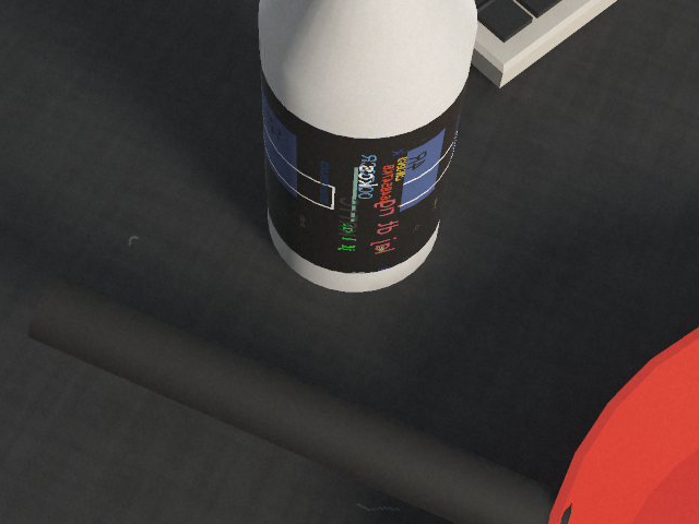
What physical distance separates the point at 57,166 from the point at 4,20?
3.00 inches

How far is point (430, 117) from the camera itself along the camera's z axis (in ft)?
1.22

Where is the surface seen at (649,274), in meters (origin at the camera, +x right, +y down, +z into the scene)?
(0.112, 0.005, 0.468)

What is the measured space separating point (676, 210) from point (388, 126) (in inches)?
6.46

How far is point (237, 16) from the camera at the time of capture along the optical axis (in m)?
0.52

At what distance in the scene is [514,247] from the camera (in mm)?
472

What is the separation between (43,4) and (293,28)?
203 mm

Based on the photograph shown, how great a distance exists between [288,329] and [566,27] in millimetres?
171

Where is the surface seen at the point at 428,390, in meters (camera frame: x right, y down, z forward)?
(0.028, 0.045, 0.444)

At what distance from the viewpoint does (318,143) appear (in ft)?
1.24

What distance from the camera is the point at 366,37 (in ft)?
1.13

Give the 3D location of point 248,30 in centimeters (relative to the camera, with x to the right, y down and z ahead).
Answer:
(-4.2, -9.6, 51.6)

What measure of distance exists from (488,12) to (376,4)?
172 mm

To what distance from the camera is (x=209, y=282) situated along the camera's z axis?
461 millimetres

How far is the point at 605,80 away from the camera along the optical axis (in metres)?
0.51

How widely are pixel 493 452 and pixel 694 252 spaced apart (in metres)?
0.11

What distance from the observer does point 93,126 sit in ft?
1.61

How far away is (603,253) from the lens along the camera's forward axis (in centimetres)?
47.2
